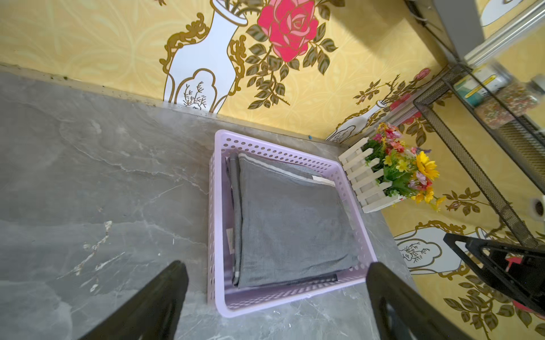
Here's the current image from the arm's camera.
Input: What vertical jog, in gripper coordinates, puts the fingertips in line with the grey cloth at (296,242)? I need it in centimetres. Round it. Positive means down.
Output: 17
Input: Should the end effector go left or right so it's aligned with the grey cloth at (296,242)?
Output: right
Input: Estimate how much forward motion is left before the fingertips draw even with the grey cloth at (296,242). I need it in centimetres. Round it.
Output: 17
